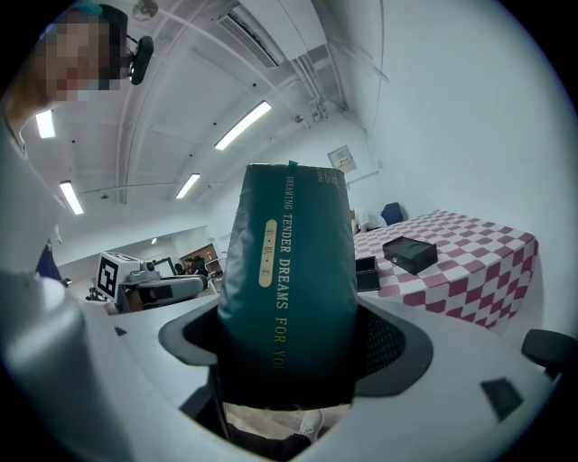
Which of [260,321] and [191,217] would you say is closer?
[260,321]

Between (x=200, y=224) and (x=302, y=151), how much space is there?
428.2 cm

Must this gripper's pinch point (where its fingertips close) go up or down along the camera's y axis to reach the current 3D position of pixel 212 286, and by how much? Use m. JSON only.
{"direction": "down", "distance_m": 0.777}

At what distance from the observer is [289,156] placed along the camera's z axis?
3.086 meters

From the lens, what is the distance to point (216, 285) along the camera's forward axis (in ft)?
12.555

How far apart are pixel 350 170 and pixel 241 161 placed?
2.813 meters

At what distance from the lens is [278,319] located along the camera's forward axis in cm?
6.9

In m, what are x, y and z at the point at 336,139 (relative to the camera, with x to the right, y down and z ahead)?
(1.043, -1.969, 2.549)

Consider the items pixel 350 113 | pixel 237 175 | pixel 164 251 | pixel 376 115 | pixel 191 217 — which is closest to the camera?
pixel 376 115

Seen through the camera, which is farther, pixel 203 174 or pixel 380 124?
pixel 203 174

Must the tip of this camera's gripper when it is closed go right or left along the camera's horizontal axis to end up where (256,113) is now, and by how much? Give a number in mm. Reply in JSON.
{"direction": "left", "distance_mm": 462}

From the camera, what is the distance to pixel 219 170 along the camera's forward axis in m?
3.437

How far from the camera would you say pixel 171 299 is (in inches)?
5.60

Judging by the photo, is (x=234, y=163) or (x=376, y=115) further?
(x=234, y=163)

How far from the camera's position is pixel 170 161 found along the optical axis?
233.7 cm

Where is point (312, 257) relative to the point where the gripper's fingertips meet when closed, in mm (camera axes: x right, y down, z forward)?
(20, -37, -30)

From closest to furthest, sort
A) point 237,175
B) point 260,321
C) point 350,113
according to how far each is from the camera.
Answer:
point 260,321
point 350,113
point 237,175

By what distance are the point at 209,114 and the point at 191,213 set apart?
11.731ft

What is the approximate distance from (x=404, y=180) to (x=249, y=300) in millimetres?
2227

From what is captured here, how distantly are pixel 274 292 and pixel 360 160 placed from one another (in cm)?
318.0

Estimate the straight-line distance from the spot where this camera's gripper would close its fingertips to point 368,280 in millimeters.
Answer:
488

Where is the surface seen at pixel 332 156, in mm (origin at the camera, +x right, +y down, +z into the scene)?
(971, -1607, 2690)

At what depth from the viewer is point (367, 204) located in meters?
2.618

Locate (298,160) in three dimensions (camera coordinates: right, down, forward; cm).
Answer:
(24.0, -165.8, 301.8)

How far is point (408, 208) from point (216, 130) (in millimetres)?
3677

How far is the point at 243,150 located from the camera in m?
3.045

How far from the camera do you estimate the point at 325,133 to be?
2.613m
